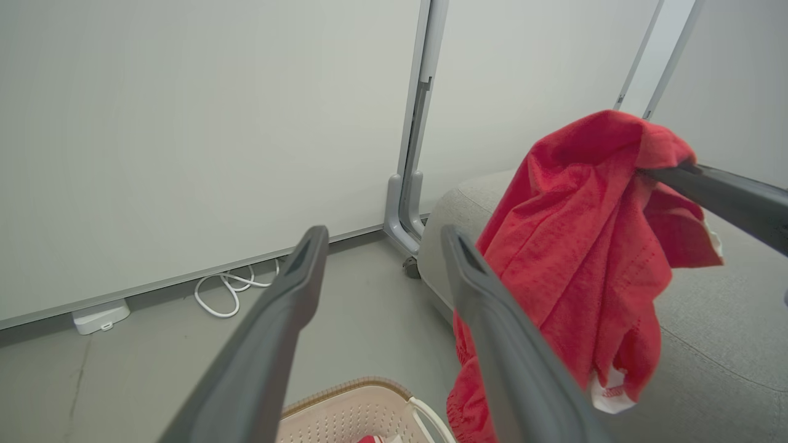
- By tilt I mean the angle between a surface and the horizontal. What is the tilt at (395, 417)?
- 79 deg.
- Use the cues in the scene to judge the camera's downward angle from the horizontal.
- 32 deg.
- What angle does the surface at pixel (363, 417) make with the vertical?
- 13 deg.
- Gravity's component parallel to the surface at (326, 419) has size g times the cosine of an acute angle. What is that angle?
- 10 deg.
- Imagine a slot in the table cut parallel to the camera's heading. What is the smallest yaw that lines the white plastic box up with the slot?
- 50 deg.
